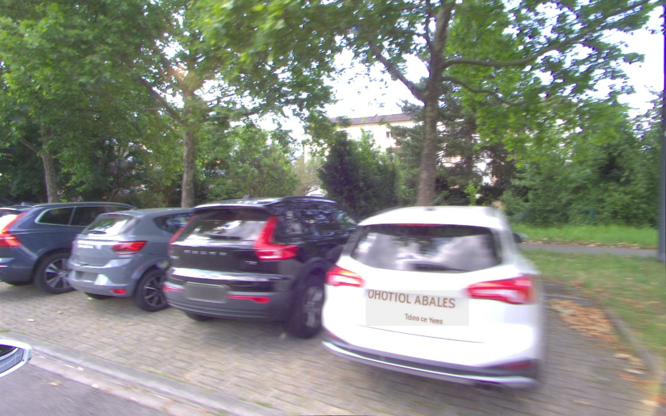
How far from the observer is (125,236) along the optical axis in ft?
16.1

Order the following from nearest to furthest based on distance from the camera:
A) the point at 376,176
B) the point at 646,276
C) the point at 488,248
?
the point at 488,248 → the point at 646,276 → the point at 376,176

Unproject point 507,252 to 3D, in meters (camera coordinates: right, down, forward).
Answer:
(1.24, 0.26, 2.43)

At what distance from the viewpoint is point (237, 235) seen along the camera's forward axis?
11.9 feet

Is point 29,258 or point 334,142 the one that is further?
point 334,142

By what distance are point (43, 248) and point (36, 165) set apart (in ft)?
84.8

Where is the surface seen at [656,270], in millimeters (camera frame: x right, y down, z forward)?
(6749, 1135, 7106)

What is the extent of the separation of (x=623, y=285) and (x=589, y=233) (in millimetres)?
8418

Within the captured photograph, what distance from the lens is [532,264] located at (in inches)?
122

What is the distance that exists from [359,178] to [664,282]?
11.5 m

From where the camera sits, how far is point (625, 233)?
43.9ft

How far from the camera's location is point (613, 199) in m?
16.2

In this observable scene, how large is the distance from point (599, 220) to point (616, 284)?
1357 cm

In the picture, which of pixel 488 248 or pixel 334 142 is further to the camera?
pixel 334 142

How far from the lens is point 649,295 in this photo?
5072 mm

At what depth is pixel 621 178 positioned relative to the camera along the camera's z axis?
718 inches

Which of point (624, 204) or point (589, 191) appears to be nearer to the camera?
point (624, 204)

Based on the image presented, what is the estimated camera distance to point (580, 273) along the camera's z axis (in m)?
6.68

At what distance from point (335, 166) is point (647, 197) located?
1472cm

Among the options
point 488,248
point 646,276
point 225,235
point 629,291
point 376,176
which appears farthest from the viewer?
point 376,176

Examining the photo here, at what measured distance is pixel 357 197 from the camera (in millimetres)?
16086

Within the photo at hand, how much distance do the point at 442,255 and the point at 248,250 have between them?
1.93m

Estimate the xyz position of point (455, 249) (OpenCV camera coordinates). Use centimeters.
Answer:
(89, 25, 249)
